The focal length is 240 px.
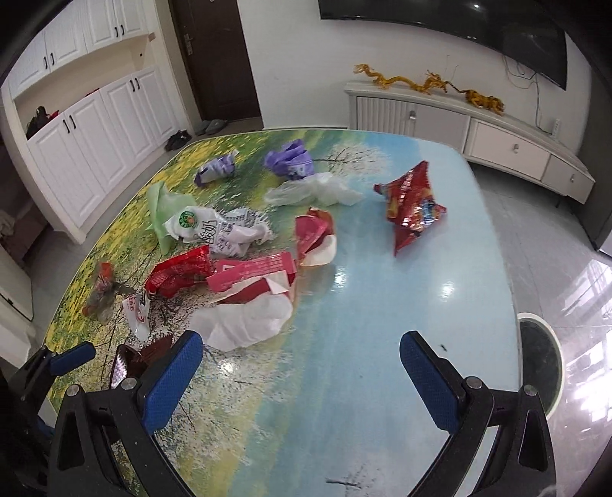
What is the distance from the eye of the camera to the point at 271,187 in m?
0.291

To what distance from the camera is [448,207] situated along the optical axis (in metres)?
0.236

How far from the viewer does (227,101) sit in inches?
71.12

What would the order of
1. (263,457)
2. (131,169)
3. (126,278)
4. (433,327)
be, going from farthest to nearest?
(131,169), (126,278), (433,327), (263,457)

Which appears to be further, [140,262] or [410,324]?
[140,262]

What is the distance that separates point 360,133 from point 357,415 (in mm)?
418

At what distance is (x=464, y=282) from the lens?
0.178 m

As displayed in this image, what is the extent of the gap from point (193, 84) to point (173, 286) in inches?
101.21

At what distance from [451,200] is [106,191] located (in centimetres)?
212.8

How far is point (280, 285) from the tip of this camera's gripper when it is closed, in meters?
0.046

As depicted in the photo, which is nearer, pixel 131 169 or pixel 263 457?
pixel 263 457

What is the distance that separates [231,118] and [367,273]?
2452 mm

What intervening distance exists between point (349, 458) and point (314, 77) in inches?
61.34

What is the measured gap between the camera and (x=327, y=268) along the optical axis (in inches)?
8.08

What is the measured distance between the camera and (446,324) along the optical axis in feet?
0.521

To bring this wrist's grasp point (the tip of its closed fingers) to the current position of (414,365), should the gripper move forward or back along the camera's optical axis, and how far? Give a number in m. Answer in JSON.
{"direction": "back", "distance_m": 0.038}

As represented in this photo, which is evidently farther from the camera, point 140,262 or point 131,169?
point 131,169

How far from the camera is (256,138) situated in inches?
15.76

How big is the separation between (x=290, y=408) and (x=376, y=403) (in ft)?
0.192

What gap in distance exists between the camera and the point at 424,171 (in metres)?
0.172

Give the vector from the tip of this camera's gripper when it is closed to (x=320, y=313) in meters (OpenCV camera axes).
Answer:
(0.013, 0.000, 0.052)

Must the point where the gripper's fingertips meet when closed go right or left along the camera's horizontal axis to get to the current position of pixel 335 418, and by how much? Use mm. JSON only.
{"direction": "right", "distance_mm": 21}

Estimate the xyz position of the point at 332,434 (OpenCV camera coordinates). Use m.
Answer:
(0.020, 0.111, 0.126)

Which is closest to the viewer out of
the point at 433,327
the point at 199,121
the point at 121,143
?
the point at 433,327

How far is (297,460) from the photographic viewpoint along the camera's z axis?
0.117m

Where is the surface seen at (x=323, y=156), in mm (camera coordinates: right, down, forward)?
(31, -166, 327)

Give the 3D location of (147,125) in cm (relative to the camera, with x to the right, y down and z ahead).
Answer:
(-141.6, -128.3, 150.7)
